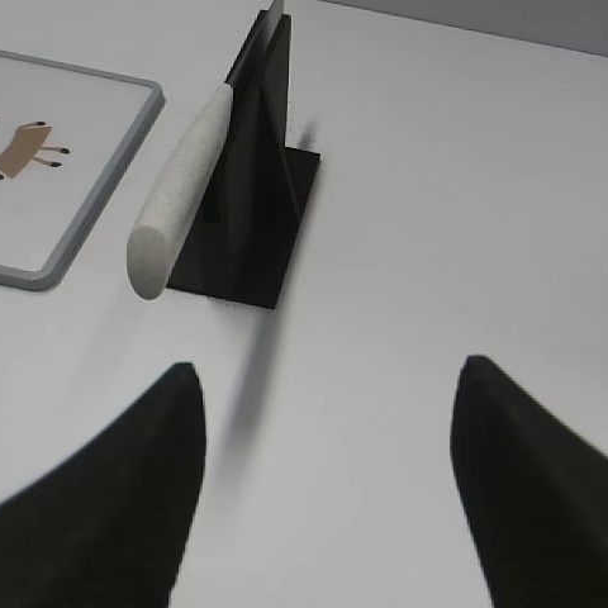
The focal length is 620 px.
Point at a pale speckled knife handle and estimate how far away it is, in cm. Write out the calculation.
Location: (164, 224)
Opposite edges: (158, 179), (201, 198)
Apparent size = √((201 - 158)² + (198 - 179)²) = 47 px
True size ≈ 2.1 cm
Distance from the camera = focal length · true size / apparent size = 620 · 2.1 / 47 = 27.7 cm
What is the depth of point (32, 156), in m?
0.476
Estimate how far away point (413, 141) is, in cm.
54.5
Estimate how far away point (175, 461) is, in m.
0.100
